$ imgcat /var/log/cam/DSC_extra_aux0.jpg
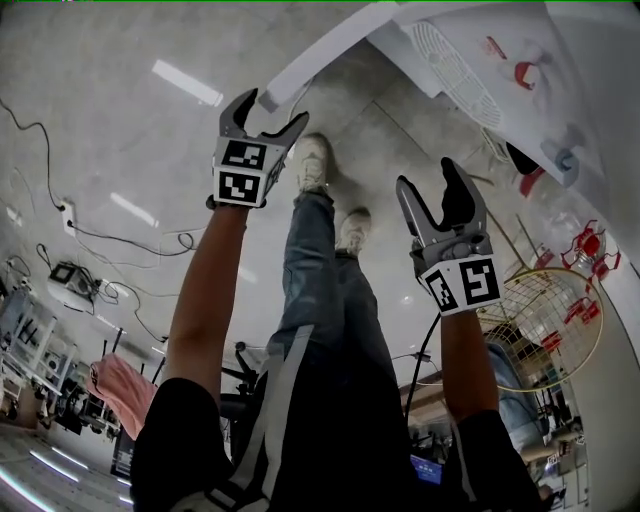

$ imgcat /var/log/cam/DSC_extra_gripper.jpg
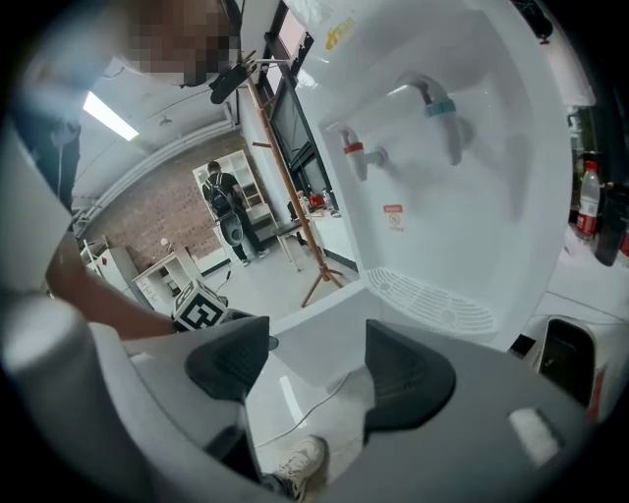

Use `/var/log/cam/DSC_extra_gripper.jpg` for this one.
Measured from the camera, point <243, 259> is 239.2 cm away.
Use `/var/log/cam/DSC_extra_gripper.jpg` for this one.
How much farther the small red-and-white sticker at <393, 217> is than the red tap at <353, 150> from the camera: 5.3 cm.
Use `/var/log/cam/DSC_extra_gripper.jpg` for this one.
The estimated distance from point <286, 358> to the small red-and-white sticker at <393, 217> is 40.6 cm.
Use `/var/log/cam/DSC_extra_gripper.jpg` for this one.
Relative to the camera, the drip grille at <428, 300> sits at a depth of 18.6 cm.
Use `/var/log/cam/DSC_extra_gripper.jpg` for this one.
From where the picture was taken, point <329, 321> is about 34.7 cm away.
